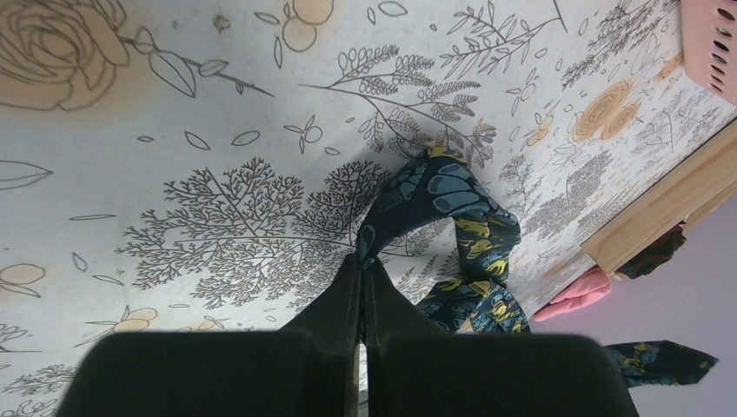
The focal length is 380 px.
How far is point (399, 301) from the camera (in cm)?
9.5
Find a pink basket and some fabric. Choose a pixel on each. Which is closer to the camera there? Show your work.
Pink basket: pixel (720, 77), depth ~ 19.4 cm
Fabric: pixel (656, 254), depth ~ 46.2 cm
Compare the depths: 19.4 < 46.2
Closer to the camera: pink basket
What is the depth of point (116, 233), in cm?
9.9
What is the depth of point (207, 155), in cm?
9.6
